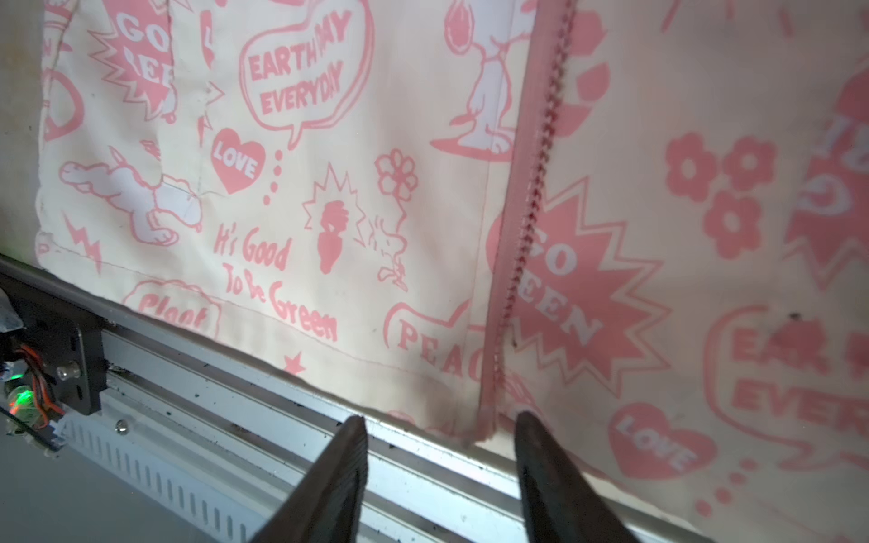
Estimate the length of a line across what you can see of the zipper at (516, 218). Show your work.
Physical span ≈ 1.1 cm
Edges: (501, 216), (535, 221)
Span in pixels = sqrt((535 - 501)^2 + (221 - 216)^2) = 34 px
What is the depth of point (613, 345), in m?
0.094
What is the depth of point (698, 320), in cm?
8.9
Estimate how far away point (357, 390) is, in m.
0.134
